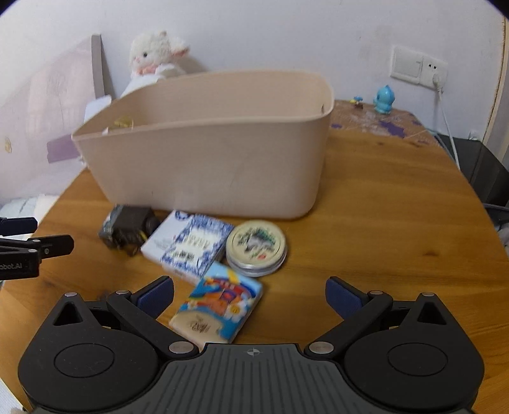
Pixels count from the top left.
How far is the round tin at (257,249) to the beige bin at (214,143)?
~9.6 cm
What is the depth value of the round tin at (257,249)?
20.6 cm.
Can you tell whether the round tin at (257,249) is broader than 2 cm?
Yes
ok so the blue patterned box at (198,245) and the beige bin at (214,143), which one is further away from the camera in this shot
The farther one is the blue patterned box.
